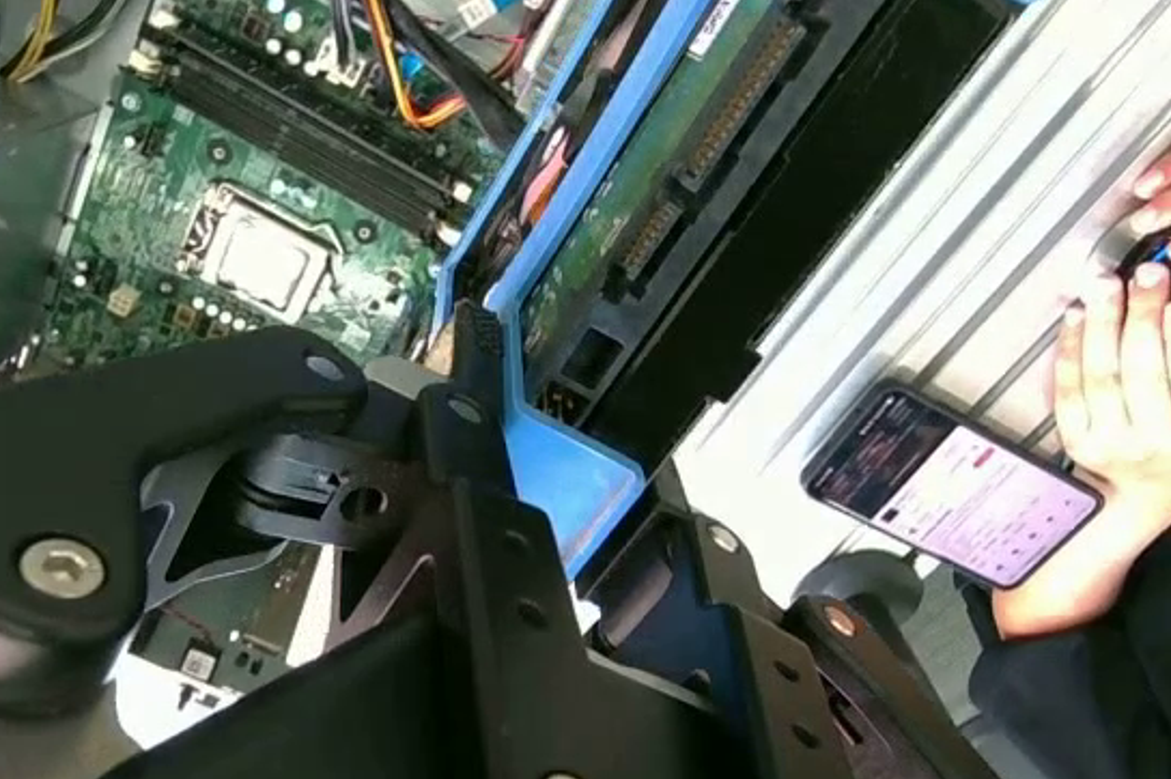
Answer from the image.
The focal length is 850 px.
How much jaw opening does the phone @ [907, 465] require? Something like 8.0 cm.
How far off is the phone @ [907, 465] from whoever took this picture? Maybe 46.9 cm.
